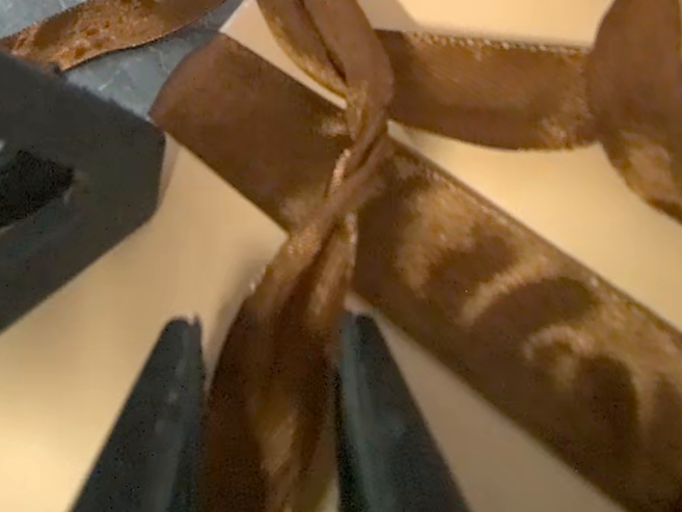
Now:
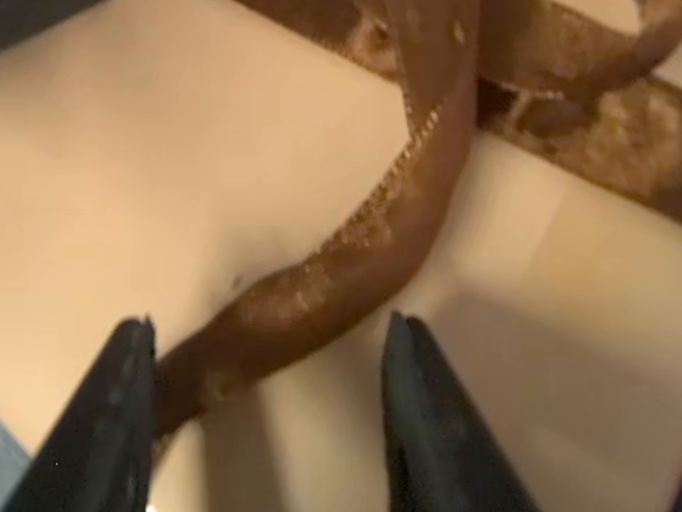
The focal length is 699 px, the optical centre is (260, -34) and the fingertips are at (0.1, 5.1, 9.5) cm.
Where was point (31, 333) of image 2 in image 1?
out of view
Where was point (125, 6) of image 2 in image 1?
[164, 225]
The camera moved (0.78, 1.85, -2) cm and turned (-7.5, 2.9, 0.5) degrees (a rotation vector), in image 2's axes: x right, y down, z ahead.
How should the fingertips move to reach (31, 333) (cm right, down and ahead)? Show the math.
Same point in image 1: out of view, so can't triangulate
Depth by eye ≈ 11.2 cm
Right of the camera ≈ -3.7 cm
Down from the camera ≈ 5.5 cm
From the fingertips = (right, down, depth) - fingertips = (-3.7, 5.5, 11.2) - (0.1, 5.1, 9.5) = (-3.8, 0.4, 1.7) cm
Between the fingers? maybe
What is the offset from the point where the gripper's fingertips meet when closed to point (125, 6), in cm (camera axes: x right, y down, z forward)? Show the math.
Same point in image 1: (164, 225)
Lens distortion: small, but non-square pixels can throw off triangulation
Depth by eye ≈ 13.2 cm
Right of the camera = (x - centre x) * depth / focal length = (125 - 260) * 13.2 / 699 = -2.5 cm
Down from the camera = (y - centre y) * depth / focal length = (6 - (-34)) * 13.2 / 699 = 0.8 cm
From the fingertips = (right, down, depth) - fingertips = (-2.5, 0.8, 13.2) - (0.1, 5.1, 9.5) = (-2.6, -4.3, 3.7) cm
Between the fingers? no
